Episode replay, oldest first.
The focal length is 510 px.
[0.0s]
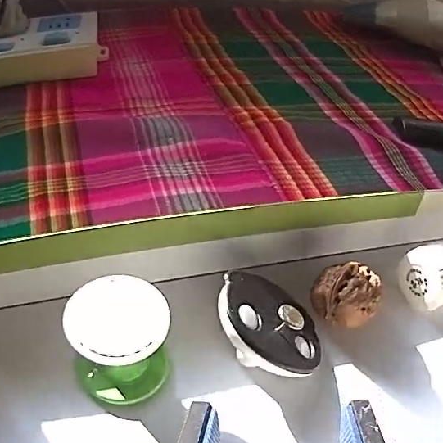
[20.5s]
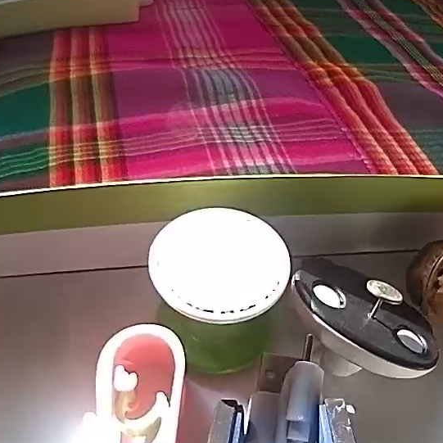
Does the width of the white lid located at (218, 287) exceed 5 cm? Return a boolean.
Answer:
false
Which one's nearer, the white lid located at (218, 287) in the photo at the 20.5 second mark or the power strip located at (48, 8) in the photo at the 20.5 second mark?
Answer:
the white lid
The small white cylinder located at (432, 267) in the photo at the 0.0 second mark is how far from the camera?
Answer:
about 21.0 cm
